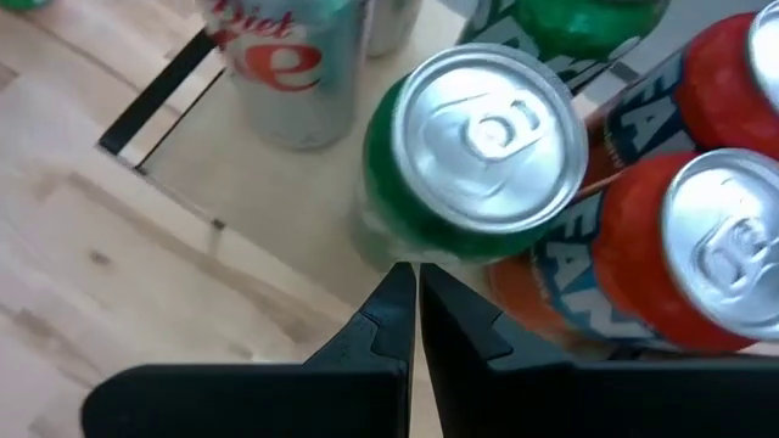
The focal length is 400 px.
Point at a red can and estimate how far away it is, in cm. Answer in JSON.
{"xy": [650, 271], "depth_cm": 11.4}
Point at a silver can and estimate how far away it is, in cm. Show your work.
Pixel: (721, 205)
Edge pixels: (719, 150), (719, 325)
Size in pixels = 325 - 150 = 175 px
Real size ≈ 5.1 cm
Depth = focal length · real size / size in pixels = 400 · 5.1 / 175 = 11.7 cm
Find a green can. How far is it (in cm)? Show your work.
Pixel: (475, 147)
Edge pixels: (363, 157), (586, 149)
Size in pixels = √((586 - 363)² + (157 - 149)²) = 223 px
Real size ≈ 6.2 cm
Depth = focal length · real size / size in pixels = 400 · 6.2 / 223 = 11.1 cm
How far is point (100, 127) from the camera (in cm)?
35.2
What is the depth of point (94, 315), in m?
0.319
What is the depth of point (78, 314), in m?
0.318
